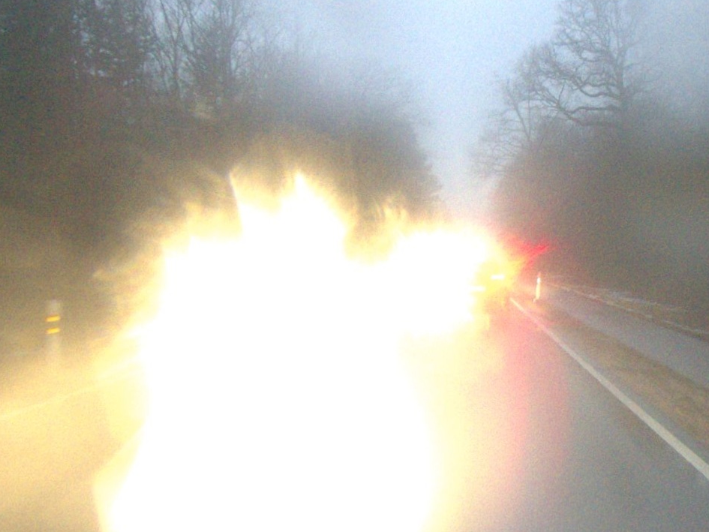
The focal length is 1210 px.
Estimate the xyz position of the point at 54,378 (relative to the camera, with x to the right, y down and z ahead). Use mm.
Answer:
(-4149, 1496, 17562)

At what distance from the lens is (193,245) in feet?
161

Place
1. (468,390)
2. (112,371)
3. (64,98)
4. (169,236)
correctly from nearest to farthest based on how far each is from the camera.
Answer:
(112,371) → (468,390) → (64,98) → (169,236)

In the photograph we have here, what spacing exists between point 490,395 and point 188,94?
24649mm

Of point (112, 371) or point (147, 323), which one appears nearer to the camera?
point (112, 371)

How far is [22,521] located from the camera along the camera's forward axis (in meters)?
7.43

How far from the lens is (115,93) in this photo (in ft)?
126

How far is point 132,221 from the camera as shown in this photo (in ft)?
127

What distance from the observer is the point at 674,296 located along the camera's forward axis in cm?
5011

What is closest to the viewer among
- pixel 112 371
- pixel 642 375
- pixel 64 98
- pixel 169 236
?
pixel 642 375

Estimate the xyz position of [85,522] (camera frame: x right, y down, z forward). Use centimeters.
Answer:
(-157, 144, 741)

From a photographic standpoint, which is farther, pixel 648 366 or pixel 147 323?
pixel 147 323

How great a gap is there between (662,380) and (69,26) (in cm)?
2620

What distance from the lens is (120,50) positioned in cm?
3789

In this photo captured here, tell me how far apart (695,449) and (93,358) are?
532 inches

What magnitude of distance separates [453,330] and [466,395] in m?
1.49

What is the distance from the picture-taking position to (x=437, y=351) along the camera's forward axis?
28664 millimetres

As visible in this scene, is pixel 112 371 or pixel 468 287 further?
pixel 468 287

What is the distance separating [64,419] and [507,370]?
13.2m

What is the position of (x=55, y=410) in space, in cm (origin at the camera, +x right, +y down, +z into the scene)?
(-413, 192, 1754)

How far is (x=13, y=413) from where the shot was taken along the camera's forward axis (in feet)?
44.2

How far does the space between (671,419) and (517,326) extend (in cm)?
1732

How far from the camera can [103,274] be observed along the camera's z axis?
126ft
